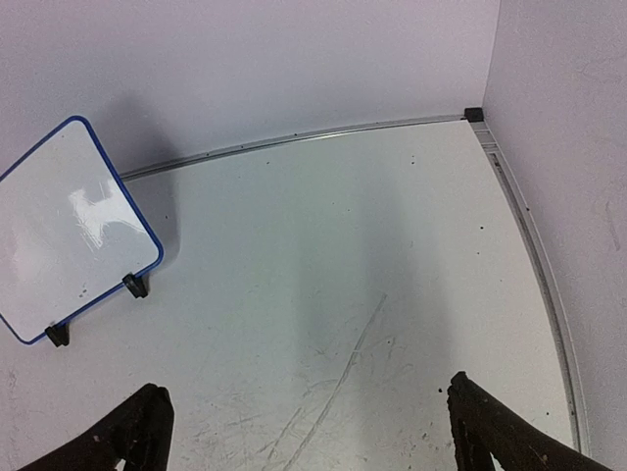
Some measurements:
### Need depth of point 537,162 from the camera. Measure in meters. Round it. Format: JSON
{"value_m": 0.34}

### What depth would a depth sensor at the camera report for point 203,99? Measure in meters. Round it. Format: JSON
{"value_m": 0.47}

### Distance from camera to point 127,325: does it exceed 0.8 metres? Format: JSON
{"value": false}

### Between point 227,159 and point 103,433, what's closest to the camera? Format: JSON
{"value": "point 103,433"}

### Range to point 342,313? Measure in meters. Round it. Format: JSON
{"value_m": 0.35}

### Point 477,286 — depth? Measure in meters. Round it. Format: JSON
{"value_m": 0.33}

